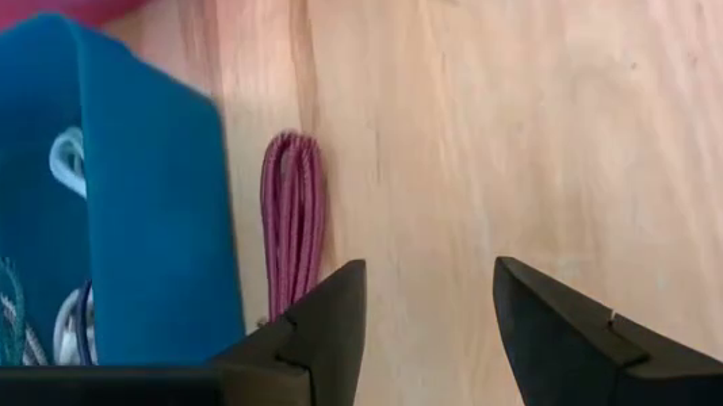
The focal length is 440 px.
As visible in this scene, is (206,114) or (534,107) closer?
(534,107)

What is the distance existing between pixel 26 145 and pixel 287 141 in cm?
16.2

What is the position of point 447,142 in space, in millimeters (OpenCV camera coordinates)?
(32, -22, 156)

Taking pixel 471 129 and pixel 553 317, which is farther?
pixel 471 129

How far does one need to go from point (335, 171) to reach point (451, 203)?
1.94 inches

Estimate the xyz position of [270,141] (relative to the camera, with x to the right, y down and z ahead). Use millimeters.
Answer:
(-39, -27, 190)

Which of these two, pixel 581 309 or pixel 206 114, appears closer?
pixel 581 309

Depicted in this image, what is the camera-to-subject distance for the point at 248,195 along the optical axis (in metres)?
0.194

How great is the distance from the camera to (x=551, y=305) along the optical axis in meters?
0.074

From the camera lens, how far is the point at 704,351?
0.397ft

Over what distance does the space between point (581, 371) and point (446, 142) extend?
104 mm

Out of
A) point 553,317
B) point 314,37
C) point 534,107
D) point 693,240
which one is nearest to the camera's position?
point 553,317

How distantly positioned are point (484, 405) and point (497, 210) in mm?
68

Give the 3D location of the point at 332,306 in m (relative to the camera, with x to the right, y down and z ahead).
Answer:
(-0.005, 0.018, 0.077)

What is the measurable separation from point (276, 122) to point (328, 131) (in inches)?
1.02

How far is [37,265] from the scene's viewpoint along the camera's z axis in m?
0.245

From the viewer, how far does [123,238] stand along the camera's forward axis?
0.147 meters

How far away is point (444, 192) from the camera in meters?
0.156

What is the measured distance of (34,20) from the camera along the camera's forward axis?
0.144m

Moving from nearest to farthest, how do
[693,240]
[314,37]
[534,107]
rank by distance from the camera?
[693,240] < [534,107] < [314,37]

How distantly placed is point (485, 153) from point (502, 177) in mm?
11

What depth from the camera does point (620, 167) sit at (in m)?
0.132

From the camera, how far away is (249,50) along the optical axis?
197 mm
